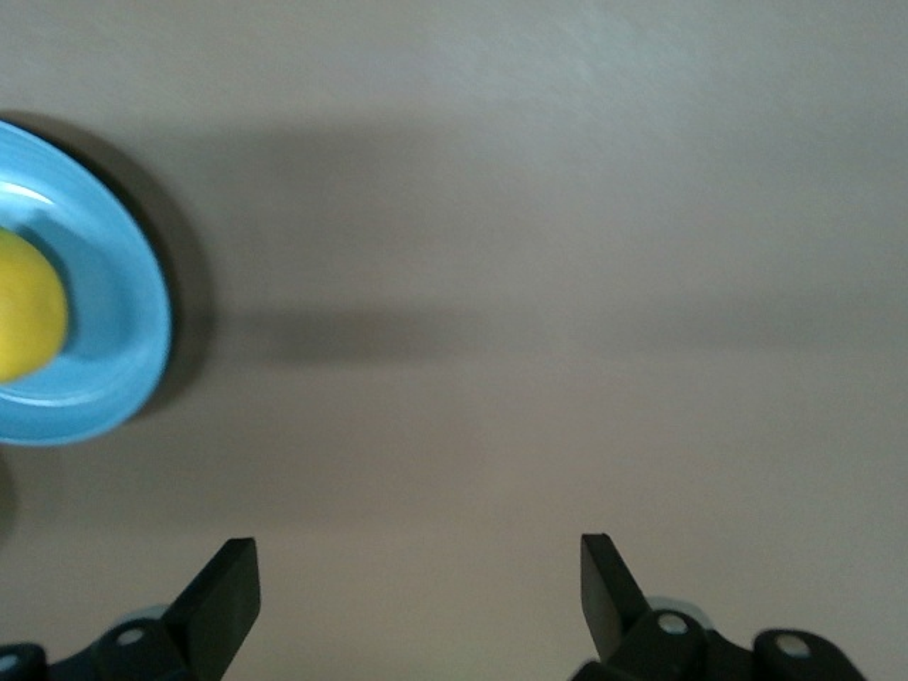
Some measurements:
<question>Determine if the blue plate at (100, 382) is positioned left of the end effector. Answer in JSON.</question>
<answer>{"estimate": true}</answer>
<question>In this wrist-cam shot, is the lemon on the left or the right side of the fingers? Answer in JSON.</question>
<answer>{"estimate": "left"}</answer>
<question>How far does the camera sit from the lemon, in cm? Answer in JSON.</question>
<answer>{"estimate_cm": 29.3}</answer>
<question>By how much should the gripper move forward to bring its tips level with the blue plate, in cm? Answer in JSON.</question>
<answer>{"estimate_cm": 18.7}</answer>
